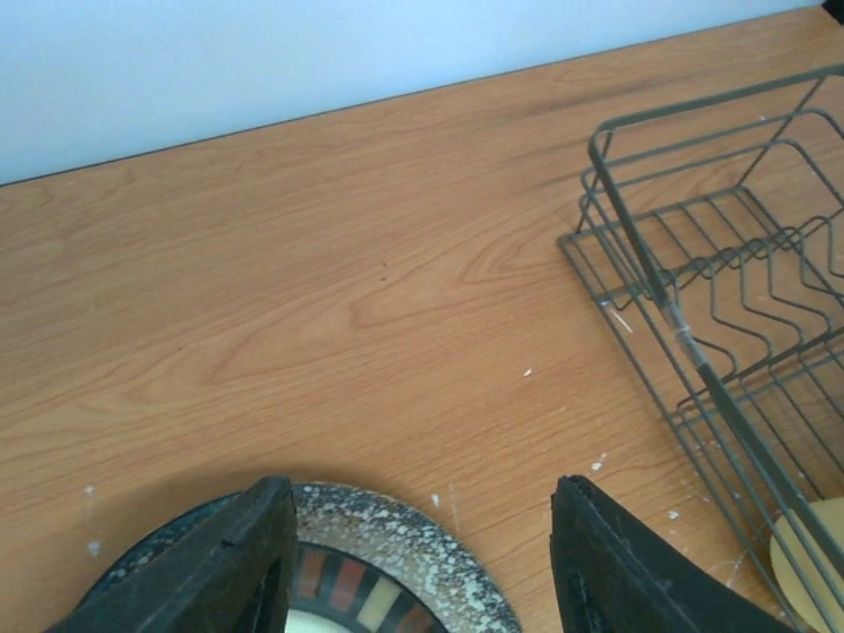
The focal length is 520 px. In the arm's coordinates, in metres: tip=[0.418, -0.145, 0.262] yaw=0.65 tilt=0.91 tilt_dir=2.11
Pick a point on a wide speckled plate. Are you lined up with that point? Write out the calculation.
Wide speckled plate: pixel (397, 583)
Going straight down, the gripper lands at: (374, 557)
Offset right in the picture ≈ 0.010 m
Offset up in the picture ≈ -0.014 m
Picture right, in the arm's axes = (cos(yaw), sin(yaw)) = (cos(0.65), sin(0.65)) = (0.796, 0.605)
Picture up, in the arm's axes = (-sin(yaw), cos(yaw)) = (-0.605, 0.796)
Move = offset right * picture right + offset up * picture up = 0.010 * (0.796, 0.605) + (-0.014) * (-0.605, 0.796) = (0.016, -0.005) m
Goal = tip + move = (0.418, -0.145) + (0.016, -0.005) = (0.434, -0.150) m
Length of the move = sqrt(0.016^2 + (-0.005)^2) = 0.017 m
Lined up (within 0.02 m)? 0.017 < 0.02, so yes
